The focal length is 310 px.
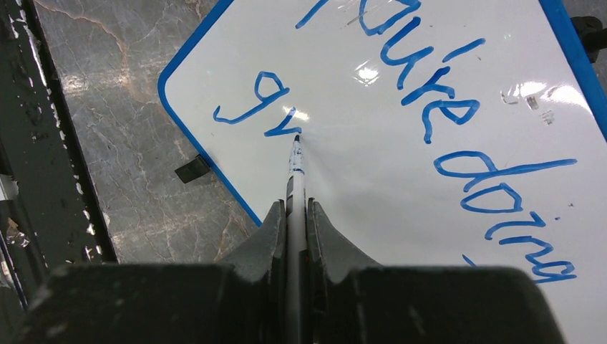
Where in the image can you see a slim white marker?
[295,165]

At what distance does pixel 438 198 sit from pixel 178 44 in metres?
0.218

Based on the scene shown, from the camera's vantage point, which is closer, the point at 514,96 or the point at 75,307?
the point at 75,307

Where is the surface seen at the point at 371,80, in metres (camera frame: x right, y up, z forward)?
(0.035, 0.047, 0.158)

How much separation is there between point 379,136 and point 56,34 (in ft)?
0.791

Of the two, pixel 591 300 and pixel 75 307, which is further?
pixel 591 300

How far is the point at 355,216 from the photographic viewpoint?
0.203 metres

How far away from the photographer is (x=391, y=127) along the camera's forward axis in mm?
166

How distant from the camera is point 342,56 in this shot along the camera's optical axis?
15.8cm

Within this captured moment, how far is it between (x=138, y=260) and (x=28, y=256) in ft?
0.249

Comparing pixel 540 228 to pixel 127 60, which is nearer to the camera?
pixel 540 228

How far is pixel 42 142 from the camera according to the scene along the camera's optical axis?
0.227m

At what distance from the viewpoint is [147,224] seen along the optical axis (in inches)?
9.75

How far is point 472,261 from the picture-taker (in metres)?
0.187

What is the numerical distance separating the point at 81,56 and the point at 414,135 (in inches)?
9.54

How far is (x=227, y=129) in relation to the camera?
208mm

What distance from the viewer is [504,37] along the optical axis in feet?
0.426

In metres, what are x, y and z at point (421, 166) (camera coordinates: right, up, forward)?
(0.066, 0.003, 0.170)
